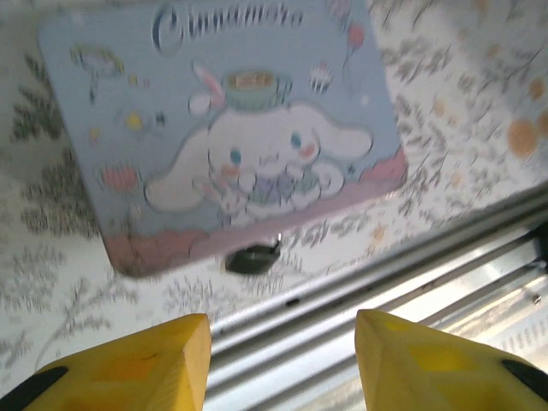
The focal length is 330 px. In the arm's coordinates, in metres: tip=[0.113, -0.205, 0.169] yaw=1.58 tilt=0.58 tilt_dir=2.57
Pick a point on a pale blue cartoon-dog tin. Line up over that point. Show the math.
Pale blue cartoon-dog tin: pixel (229, 122)
Going straight down, the gripper lands at: (209, 259)
Error right in the picture ~ 0.001 m
Error up in the picture ~ 0.080 m
Picture right, in the arm's axes = (cos(yaw), sin(yaw)) = (cos(1.58), sin(1.58)) = (-0.009, 1.000)
Picture up, in the arm's axes = (-sin(yaw), cos(yaw)) = (-1.000, -0.009)
Move = error right * picture right + error up * picture up = 0.001 * (-0.009, 1.000) + 0.080 * (-1.000, -0.009) = (-0.080, 0.000) m
Target = tip + move = (0.113, -0.205) + (-0.080, 0.000) = (0.033, -0.205) m
Length of the move = sqrt((-0.080)**2 + 0.000**2) = 0.080 m
Lined up already (within 0.02 m)? 0.080 >= 0.02, so no
